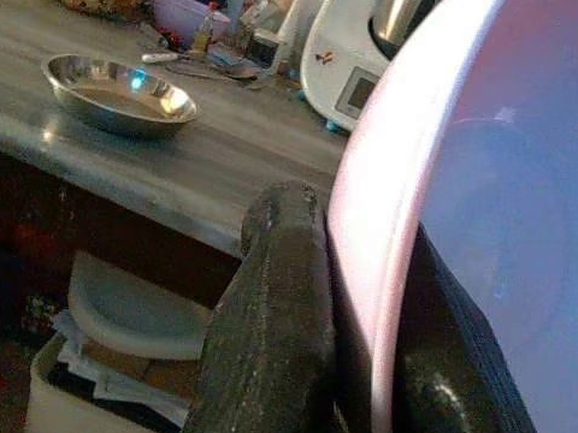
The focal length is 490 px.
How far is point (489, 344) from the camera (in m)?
0.06
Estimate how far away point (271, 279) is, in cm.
6.4
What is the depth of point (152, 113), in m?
0.49
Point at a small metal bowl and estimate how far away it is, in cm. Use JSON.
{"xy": [114, 96], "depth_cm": 48.4}
